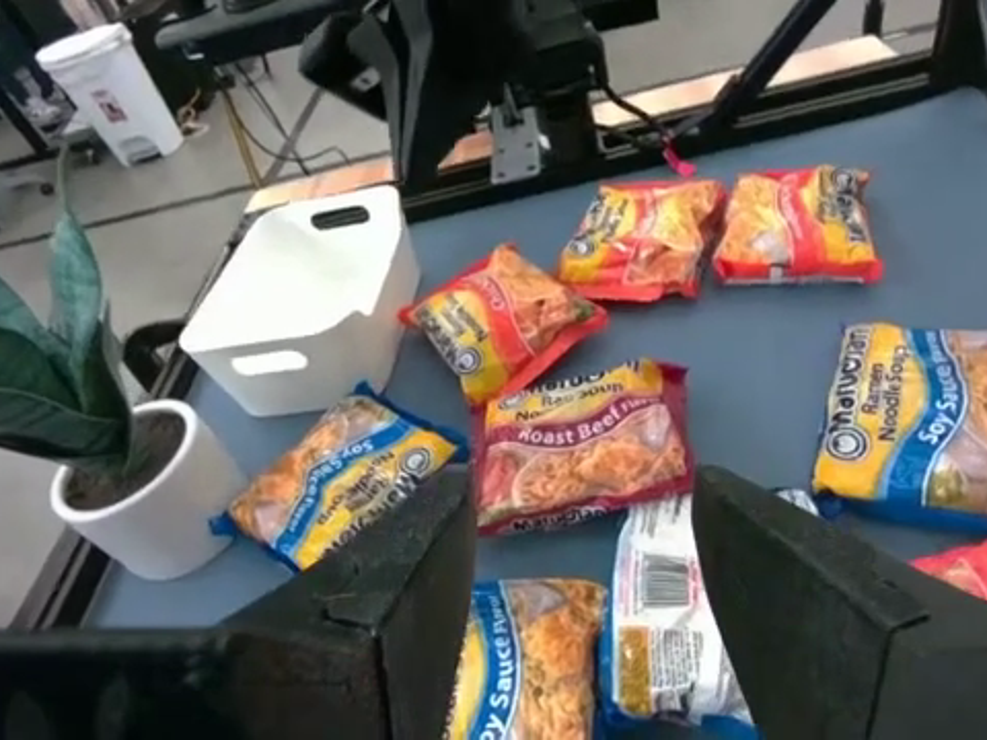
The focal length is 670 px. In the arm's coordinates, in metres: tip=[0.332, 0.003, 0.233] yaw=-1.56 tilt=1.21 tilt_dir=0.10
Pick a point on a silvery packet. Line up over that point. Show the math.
Silvery packet: at (654, 619)
Spot straight below the gripper: below the image
Error right in the image ≈ 0.000 m
Error up in the image ≈ 0.086 m
Image right, in the arm's axes = (cos(yaw), sin(yaw)) = (cos(-1.56), sin(-1.56)) = (0.011, -1.000)
Image up, in the arm's axes = (-sin(yaw), cos(yaw)) = (1.000, 0.011)
Move = error right × image right + error up × image up = 0.000 × (0.011, -1.000) + 0.086 × (1.000, 0.011) = (0.086, 0.001) m
New position = tip + move = (0.332, 0.003) + (0.086, 0.001) = (0.418, 0.004) m
Distance to move = √(0.086² + 0.001²) = 0.086 m
Lined up already (within 0.02 m)? 0.086 ≥ 0.02, so no
